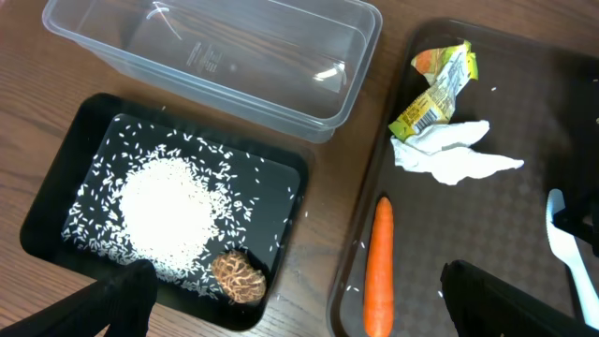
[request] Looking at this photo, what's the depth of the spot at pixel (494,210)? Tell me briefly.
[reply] Roughly 33.9 cm from the viewpoint.
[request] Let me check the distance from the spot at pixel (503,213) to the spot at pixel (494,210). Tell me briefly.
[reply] About 1.0 cm.
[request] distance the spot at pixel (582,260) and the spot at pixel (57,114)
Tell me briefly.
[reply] Just about 63.8 cm.
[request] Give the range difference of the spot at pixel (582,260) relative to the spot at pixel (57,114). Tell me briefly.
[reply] Approximately -5.7 cm.
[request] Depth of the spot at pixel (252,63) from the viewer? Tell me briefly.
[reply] I'd say 38.4 cm.
